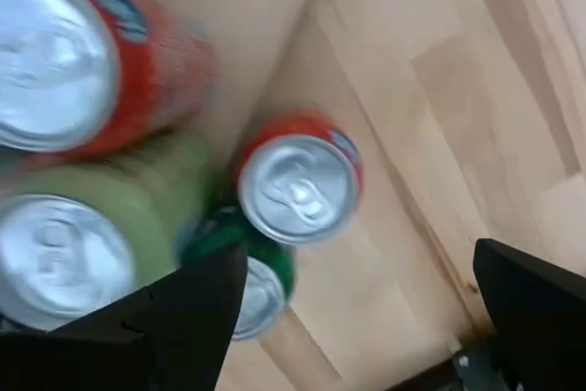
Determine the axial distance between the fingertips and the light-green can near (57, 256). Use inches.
Roughly 0.5 inches.
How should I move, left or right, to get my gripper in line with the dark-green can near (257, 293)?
Left.
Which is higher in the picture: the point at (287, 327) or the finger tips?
The finger tips.
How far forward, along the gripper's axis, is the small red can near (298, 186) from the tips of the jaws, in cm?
Roughly 6.6 centimetres.
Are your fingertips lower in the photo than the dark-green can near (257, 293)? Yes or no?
No.
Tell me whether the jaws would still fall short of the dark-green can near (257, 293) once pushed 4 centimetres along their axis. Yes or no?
Yes.
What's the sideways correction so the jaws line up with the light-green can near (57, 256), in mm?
103 millimetres to the left.
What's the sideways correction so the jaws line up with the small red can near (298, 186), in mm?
26 millimetres to the left.
